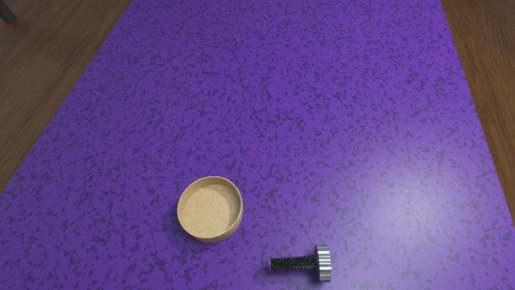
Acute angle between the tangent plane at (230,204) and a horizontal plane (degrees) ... 0°
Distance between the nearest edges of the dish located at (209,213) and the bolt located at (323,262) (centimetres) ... 7 cm
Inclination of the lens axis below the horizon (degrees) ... 57°
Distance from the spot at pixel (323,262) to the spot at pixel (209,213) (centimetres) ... 19 cm
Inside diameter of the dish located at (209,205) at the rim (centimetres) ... 10 cm
